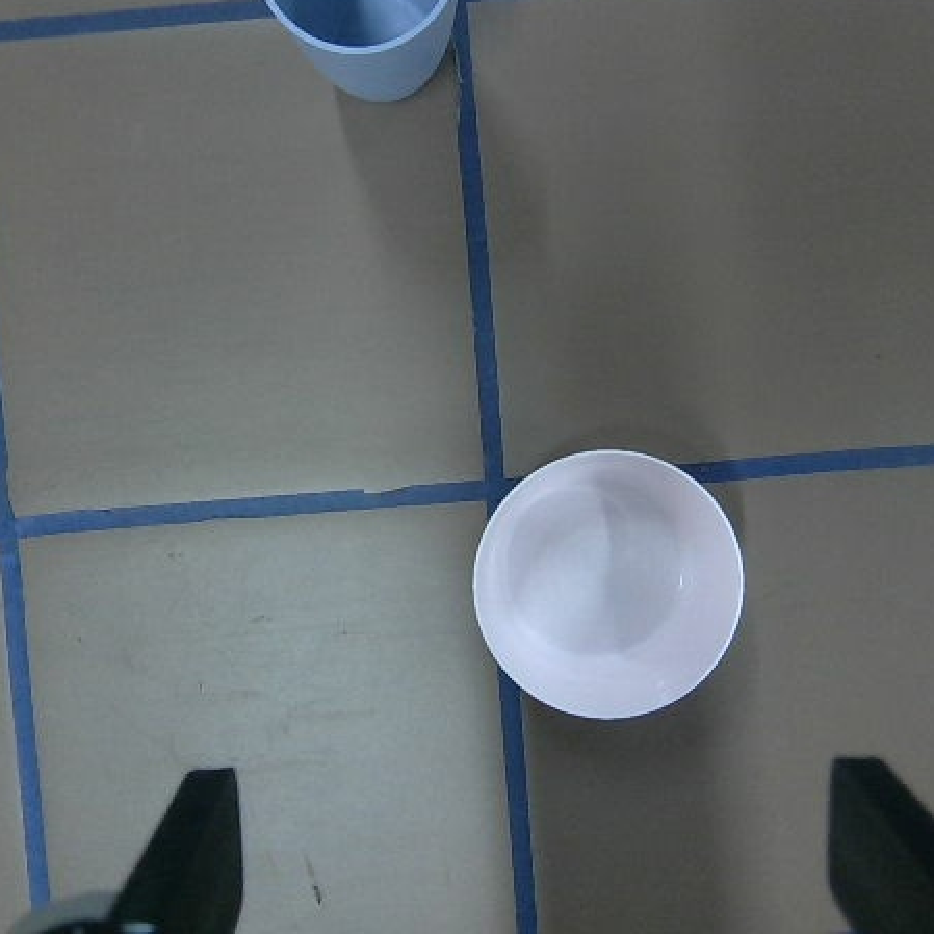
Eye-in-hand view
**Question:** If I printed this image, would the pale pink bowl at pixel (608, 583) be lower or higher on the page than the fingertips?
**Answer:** higher

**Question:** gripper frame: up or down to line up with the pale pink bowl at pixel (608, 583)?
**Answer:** down

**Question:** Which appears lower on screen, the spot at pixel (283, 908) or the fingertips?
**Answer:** the spot at pixel (283, 908)

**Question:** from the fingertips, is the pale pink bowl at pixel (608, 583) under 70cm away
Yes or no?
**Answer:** yes

